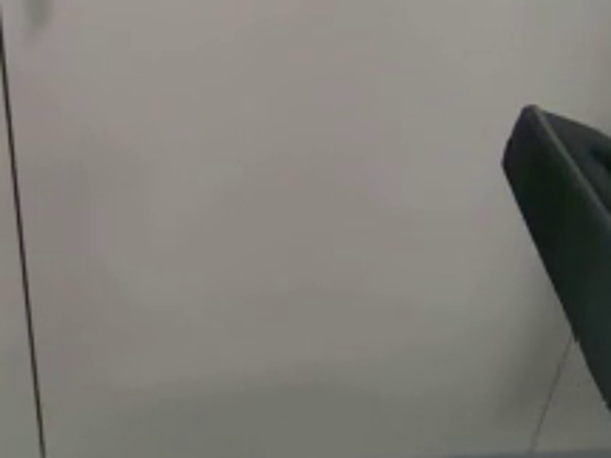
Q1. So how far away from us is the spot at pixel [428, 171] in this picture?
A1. around 62.4 cm

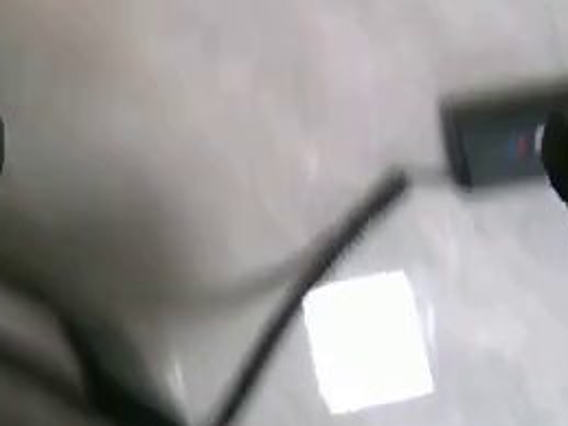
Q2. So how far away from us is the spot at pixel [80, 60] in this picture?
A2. around 77.9 cm

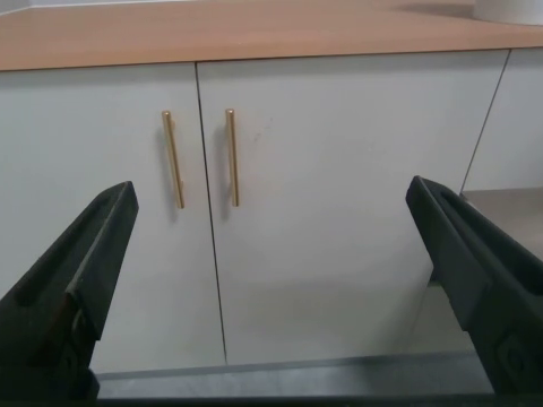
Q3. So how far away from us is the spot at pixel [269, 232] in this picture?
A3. around 60.3 cm

